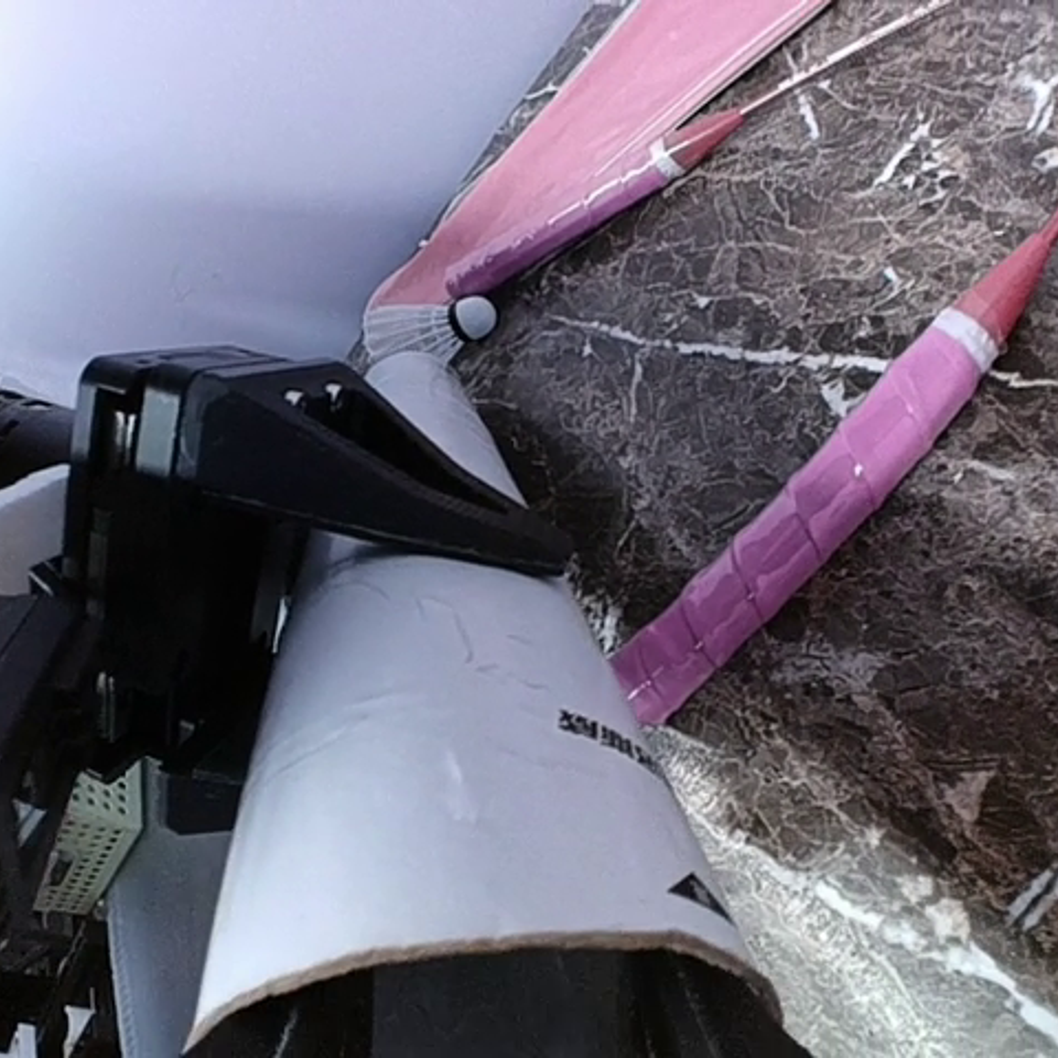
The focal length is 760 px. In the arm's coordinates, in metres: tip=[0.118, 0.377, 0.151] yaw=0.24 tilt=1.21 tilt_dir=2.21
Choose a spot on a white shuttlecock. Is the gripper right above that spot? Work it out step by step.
White shuttlecock: at (393, 329)
Where the gripper would land: (494, 913)
Offset right in the image ~ -0.195 m
Offset up in the image ~ 0.361 m
Image right, in the arm's axes = (cos(yaw), sin(yaw)) = (cos(0.24), sin(0.24)) = (0.971, 0.238)
Image up, in the arm's axes = (-sin(yaw), cos(yaw)) = (-0.238, 0.971)
Move = offset right * image right + offset up * image up = -0.195 * (0.971, 0.238) + 0.361 * (-0.238, 0.971) = (-0.275, 0.304) m
Goal = tip + move = (0.118, 0.377) + (-0.275, 0.304) = (-0.157, 0.681) m
Distance to move = sqrt((-0.275)**2 + 0.304**2) = 0.410 m
Lined up (within 0.02 m)? 0.410 >= 0.02, so no
